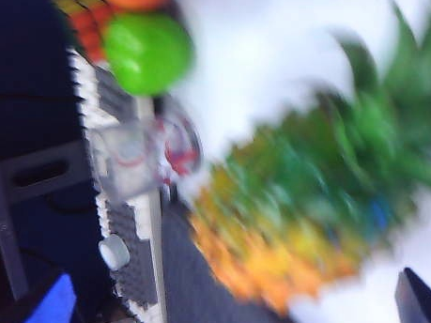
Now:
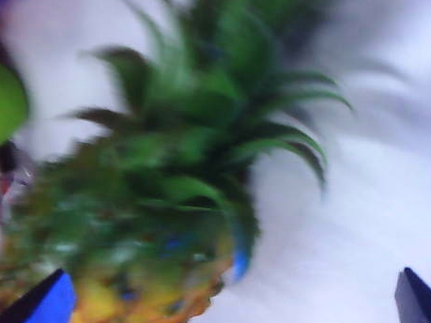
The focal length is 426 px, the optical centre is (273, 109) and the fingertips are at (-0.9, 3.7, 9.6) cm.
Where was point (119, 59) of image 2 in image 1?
[349, 47]
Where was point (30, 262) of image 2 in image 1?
[251, 196]
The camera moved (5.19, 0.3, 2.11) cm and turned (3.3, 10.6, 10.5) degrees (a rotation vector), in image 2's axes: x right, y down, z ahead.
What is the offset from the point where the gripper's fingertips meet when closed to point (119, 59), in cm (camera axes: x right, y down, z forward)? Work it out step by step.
Match in image 1: (349, 47)
Lens distortion: small
Without the rotation = (349, 47) rotated by (-3.3, -10.6, -10.5) degrees = (260, 67)
Parallax in x = 260 − 119 = 141 px
Pixels from centre = 260 − 273 = -13 px
Depth = (focal length × move right − pixels from centre × move ahead) / parallax = (426 × 5.19 − (-13) × 2.11) / 141 = (2210.94 − (-27.43)) / 141 = 2238.37 / 141 = 15.9 cm
Right of the camera = (x − centre x) × depth / focal length = (119 − 273) × 15.9 / 426 = -5.7 cm
Down from the camera = (y − centre y) × depth / focal length = (59 − 109) × 15.9 / 426 = -1.9 cm
From the fingertips = (right, down, depth) − fingertips = (-5.7, -1.9, 15.9) − (-0.9, 3.7, 9.6) = (-4.8, -5.6, 6.3) cm
Is that point where the fingertips would close? no
